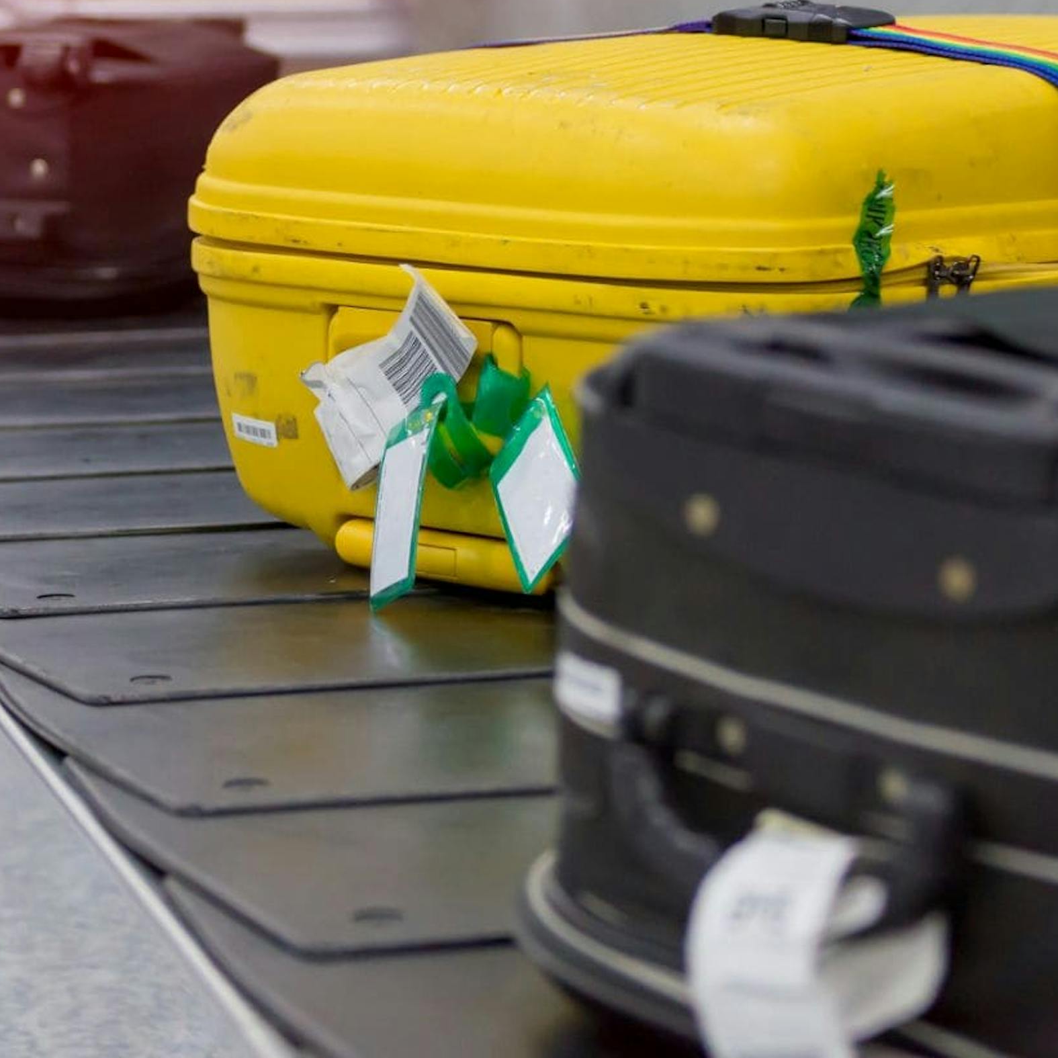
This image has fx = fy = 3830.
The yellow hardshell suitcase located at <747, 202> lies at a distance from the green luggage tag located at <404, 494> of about twenty-eight centimetres.
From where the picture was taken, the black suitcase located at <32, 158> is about three hundred thirteen centimetres away.
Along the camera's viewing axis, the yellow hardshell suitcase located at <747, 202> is two hundred four centimetres out.
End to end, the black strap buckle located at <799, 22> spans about eleven centimetres.
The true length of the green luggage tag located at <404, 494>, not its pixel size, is fourteen centimetres.
